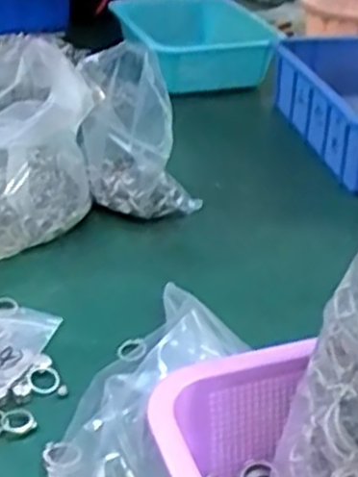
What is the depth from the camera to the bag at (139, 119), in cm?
68.9
